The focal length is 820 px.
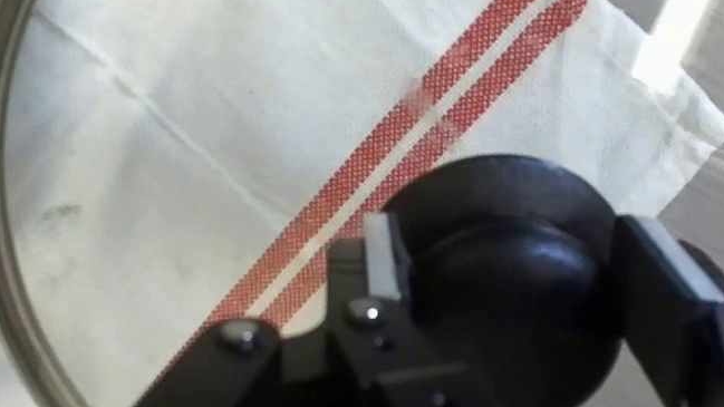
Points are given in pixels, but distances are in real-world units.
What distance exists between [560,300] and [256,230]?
0.17 m

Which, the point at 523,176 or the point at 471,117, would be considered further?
the point at 471,117

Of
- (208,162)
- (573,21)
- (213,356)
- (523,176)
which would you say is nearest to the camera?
(213,356)

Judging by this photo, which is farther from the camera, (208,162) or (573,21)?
(208,162)

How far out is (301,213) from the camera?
11.81 inches

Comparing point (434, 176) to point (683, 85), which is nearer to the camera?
point (434, 176)

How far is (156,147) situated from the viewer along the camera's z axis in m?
0.30

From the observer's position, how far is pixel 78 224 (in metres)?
0.31

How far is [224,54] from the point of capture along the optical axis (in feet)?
0.94

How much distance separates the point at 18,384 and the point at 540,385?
245 mm

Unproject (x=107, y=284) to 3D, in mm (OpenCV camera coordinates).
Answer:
(-98, 31, 315)

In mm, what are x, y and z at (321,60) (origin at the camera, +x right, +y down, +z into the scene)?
(-14, -50, 284)

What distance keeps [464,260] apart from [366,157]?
0.465 ft

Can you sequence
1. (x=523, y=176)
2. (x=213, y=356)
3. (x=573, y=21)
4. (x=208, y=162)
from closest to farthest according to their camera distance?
(x=213, y=356), (x=523, y=176), (x=573, y=21), (x=208, y=162)

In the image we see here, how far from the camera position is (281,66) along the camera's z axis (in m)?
0.29

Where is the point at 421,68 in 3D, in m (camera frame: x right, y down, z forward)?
(0.020, -0.047, 0.282)

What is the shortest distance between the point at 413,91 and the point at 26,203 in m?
0.15

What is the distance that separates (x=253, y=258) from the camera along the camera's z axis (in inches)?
12.06

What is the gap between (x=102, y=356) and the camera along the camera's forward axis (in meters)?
0.32

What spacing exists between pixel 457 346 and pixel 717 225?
0.17m

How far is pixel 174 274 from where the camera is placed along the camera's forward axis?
12.25 inches

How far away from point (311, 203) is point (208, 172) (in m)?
0.04

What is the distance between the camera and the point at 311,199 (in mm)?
298
